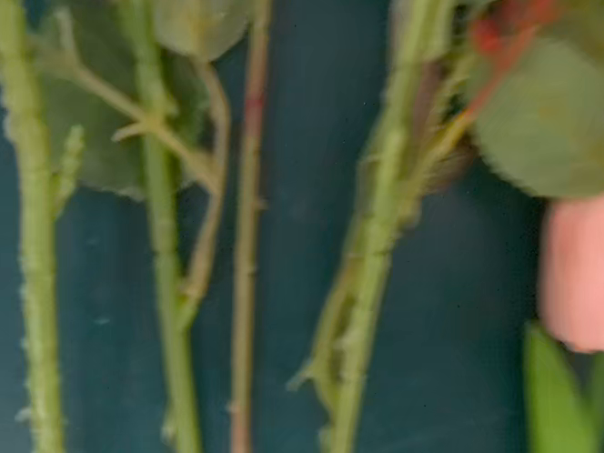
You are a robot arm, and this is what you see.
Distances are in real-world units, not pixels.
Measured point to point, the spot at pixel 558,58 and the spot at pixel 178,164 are 88 mm apart.
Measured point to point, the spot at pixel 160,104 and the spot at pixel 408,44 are 53 mm apart.
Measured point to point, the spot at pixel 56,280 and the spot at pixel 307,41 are 72 mm apart.
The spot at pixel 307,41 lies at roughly 148 mm from the camera.
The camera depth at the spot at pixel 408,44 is 135 mm.
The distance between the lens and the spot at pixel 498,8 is 142 mm.
